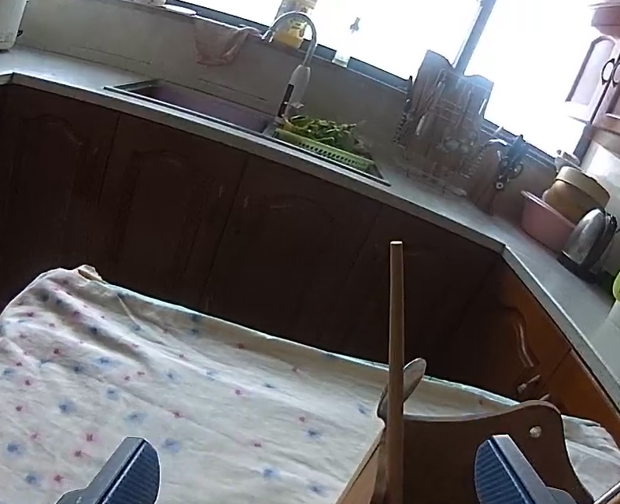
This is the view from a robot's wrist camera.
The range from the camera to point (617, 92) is 1.31 meters.
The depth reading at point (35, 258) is 1.27 meters.
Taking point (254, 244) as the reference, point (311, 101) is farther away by 0.35 meters.
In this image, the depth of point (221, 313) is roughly 1.34 meters.
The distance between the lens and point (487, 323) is 1.18 meters.
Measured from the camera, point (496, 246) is 1.24 meters away.
